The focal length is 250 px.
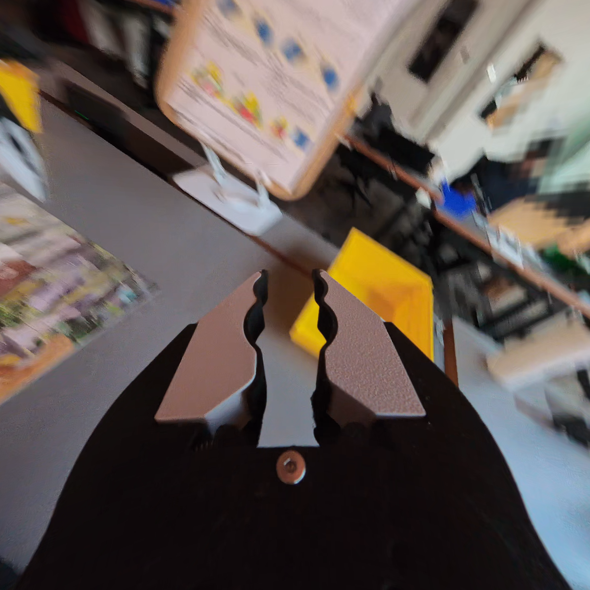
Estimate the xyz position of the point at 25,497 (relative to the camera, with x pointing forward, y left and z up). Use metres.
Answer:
(0.212, 0.231, -0.173)

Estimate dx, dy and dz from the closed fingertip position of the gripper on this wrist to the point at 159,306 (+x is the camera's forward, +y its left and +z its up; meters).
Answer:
(0.213, 0.199, -0.031)

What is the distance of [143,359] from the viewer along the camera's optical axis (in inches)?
12.37

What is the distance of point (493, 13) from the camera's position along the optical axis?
277.0 centimetres

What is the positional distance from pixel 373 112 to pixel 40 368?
2.33 meters

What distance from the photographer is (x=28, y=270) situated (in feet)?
1.06

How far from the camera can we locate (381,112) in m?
1.91

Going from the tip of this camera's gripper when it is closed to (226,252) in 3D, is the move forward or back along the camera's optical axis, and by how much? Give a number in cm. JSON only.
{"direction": "forward", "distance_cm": 34.2}

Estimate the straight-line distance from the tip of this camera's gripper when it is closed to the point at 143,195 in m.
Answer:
0.49

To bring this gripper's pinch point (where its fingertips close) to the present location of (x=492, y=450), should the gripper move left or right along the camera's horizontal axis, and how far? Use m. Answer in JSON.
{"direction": "right", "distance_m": 0.047}

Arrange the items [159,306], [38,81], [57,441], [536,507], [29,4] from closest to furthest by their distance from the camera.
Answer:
[57,441] → [159,306] → [536,507] → [38,81] → [29,4]

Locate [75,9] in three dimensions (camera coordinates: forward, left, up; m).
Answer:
(2.138, 1.899, 2.462)

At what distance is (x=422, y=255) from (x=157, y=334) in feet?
7.37

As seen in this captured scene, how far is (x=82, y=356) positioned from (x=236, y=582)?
1.146 feet

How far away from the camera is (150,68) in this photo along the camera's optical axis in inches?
78.86

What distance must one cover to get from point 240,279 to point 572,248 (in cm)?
300.6

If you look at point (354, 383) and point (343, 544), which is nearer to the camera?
point (343, 544)

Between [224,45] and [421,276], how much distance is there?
568mm

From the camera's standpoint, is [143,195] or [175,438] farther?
[143,195]

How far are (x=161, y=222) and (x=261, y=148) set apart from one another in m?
0.23

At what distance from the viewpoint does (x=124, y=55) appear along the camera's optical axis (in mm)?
2211

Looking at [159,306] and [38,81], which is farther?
[38,81]

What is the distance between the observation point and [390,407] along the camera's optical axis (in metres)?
0.07

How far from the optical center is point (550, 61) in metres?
2.80

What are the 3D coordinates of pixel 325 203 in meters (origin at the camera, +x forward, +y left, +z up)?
(2.520, -0.311, 0.934)

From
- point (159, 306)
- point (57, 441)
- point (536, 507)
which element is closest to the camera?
point (57, 441)

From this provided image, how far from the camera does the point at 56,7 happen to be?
6.842 ft
